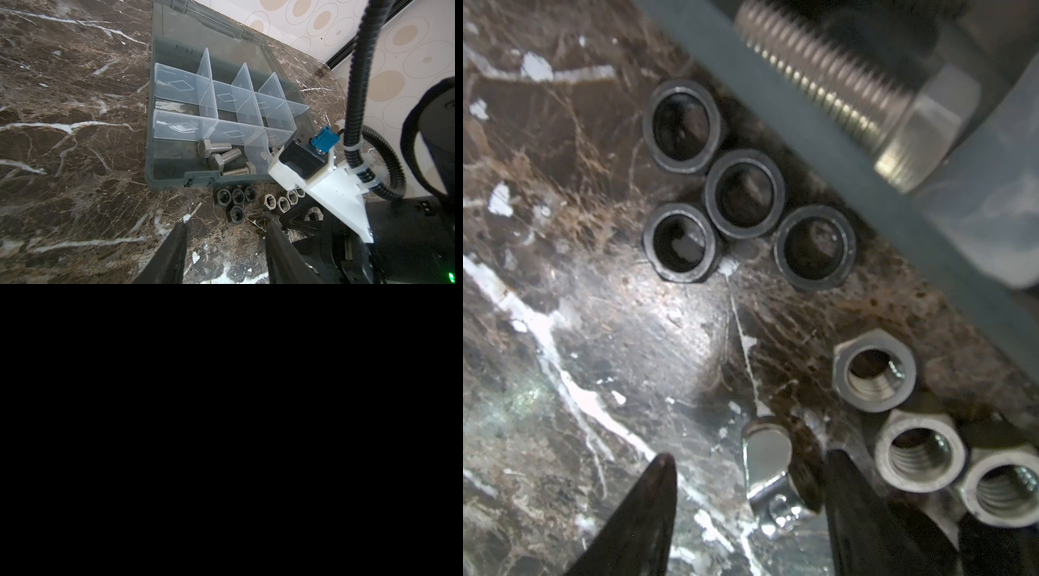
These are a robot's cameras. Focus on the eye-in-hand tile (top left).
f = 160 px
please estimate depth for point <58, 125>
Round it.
17cm
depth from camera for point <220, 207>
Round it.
21cm
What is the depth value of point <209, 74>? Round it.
23cm
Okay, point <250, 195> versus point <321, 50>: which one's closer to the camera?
Point <250, 195>
